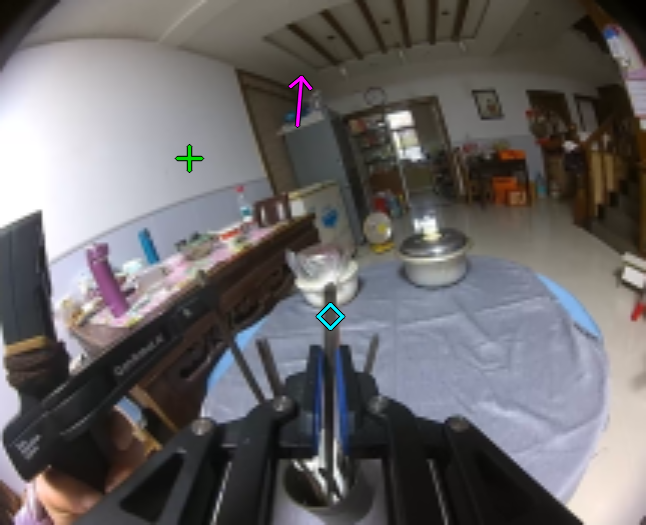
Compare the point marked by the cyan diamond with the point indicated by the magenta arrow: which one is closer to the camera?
The point marked by the cyan diamond
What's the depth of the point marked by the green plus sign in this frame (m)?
1.76 m
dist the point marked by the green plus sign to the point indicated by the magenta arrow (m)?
2.85 m
